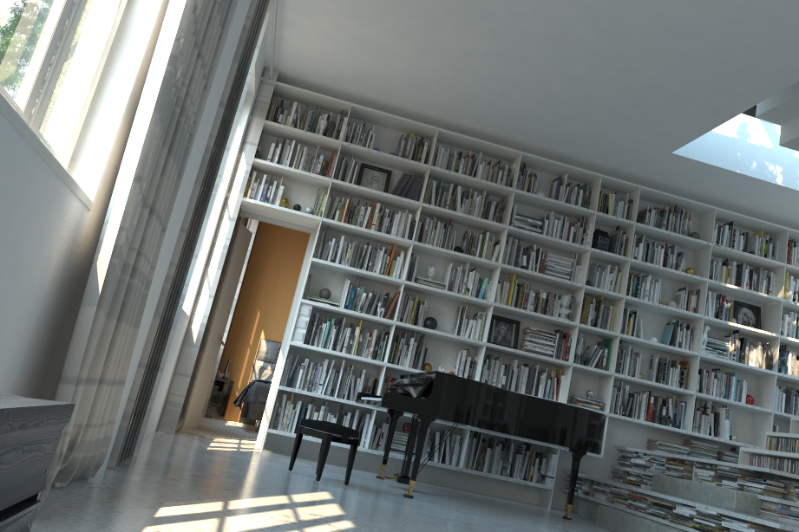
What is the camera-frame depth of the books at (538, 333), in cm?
722.2
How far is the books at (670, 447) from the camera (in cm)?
726.9
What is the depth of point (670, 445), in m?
7.282
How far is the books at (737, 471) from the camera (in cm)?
557.7
